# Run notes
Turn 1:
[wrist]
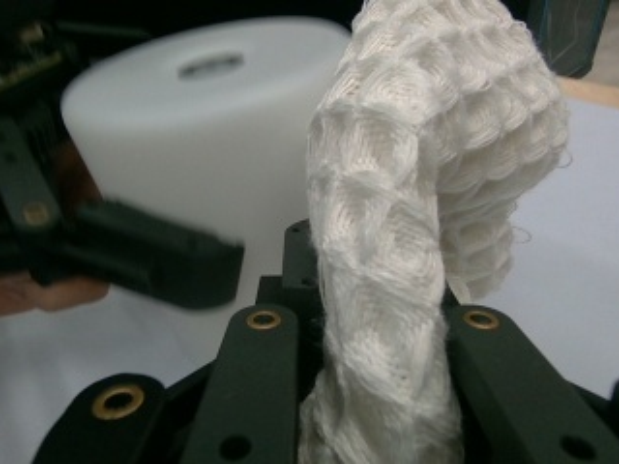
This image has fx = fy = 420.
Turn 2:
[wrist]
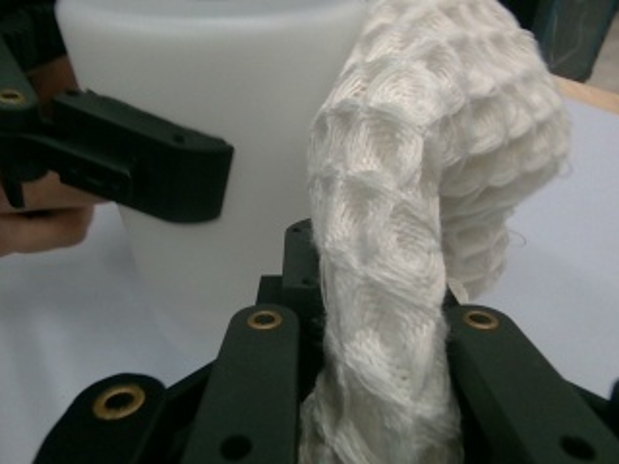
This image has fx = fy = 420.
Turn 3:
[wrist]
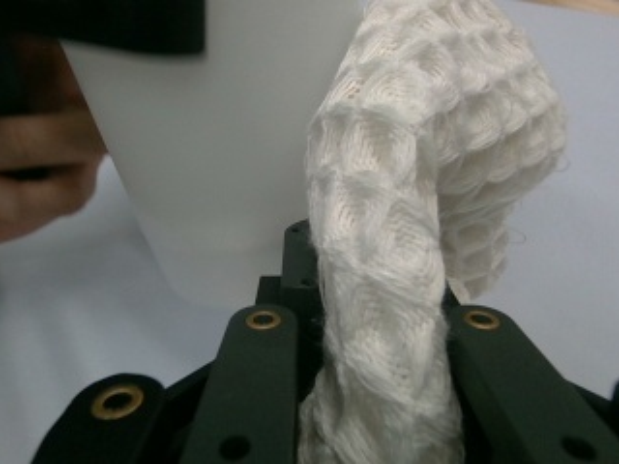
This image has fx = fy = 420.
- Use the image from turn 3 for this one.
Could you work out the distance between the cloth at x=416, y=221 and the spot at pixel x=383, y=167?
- My estimate is 1.1 cm.
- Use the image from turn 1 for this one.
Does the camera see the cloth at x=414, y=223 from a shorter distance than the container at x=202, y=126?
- yes
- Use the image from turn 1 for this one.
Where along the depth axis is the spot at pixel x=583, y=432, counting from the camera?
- Around 5.1 cm.
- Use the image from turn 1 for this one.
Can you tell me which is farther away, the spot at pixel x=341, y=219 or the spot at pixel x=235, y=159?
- Farther: the spot at pixel x=235, y=159
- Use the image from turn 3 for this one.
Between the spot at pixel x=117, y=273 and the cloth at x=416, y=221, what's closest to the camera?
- The cloth at x=416, y=221 is closer to the camera.
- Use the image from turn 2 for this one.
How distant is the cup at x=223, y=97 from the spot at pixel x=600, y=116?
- roughly 36.3 cm
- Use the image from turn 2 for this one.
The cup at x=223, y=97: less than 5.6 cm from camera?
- no
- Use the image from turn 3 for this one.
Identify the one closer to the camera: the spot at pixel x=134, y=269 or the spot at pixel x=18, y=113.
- Should be the spot at pixel x=18, y=113.
